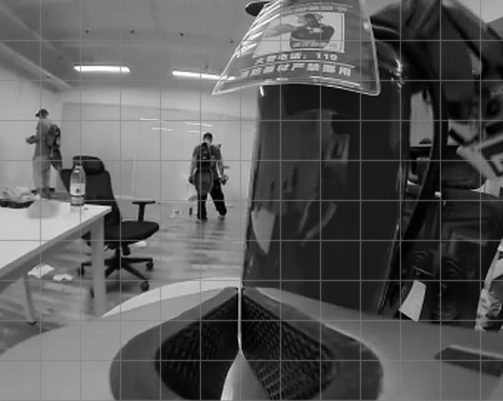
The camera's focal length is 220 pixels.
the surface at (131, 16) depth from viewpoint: 10.0 feet
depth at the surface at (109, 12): 9.1 feet
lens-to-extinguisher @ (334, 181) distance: 0.5 feet
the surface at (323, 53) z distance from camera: 0.4 feet
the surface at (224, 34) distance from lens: 12.6 feet
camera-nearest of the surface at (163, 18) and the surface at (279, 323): the surface at (279, 323)
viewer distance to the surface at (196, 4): 9.3 feet
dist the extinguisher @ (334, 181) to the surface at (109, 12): 16.6 feet
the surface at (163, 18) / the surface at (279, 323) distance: 16.2 feet
